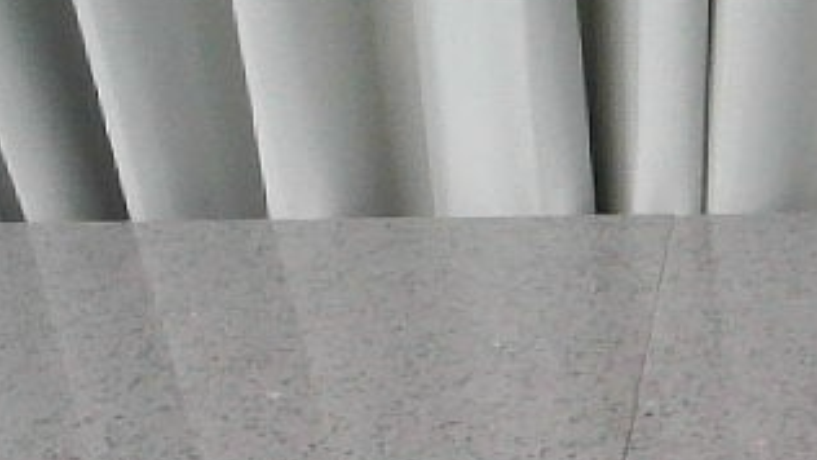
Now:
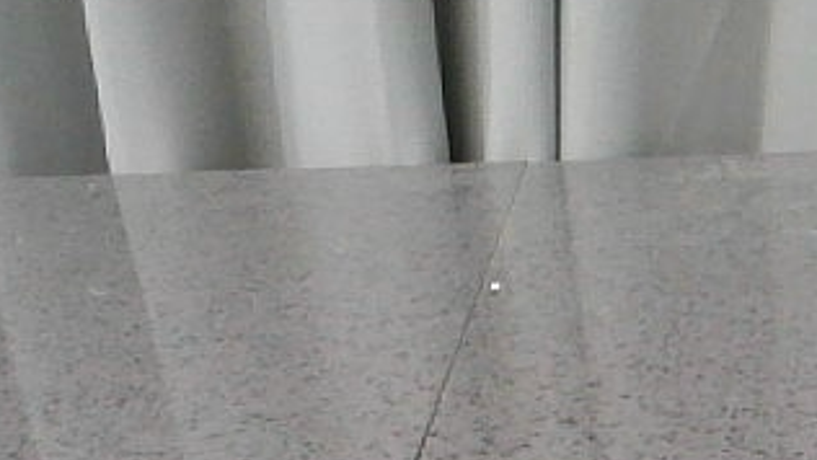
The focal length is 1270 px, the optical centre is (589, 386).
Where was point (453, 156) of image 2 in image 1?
[599, 206]
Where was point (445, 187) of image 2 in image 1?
[592, 240]
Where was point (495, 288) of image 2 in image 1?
[647, 402]
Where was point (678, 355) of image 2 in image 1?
out of view
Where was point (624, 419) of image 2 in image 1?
out of view
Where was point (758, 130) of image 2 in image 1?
out of view
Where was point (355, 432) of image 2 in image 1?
out of view
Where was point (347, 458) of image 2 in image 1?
out of view
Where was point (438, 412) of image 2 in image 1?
out of view
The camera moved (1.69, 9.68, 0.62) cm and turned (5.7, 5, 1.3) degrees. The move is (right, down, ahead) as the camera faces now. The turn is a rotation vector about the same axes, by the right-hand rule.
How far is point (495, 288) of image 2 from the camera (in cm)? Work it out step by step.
In image 1: (647, 402)
Lens distortion: small
Corrected for the turn = (647, 402) rotated by (-5.7, -5, -1.3) degrees = (538, 529)
Parallax in y = 529 - 288 = 241 px
Pixels from centre = 529 - 386 = 143 px
Depth = (focal length · move down - pixels from centre · move ahead) / parallax = (1270 · 9.68 - 143 · 0.62) / 241 = (12293.6 - 88.66) / 241 = 12204.94 / 241 = 50.6 cm
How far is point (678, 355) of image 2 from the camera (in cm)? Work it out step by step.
In image 1: out of view, so can't triangulate
Depth by eye ≈ 43.1 cm
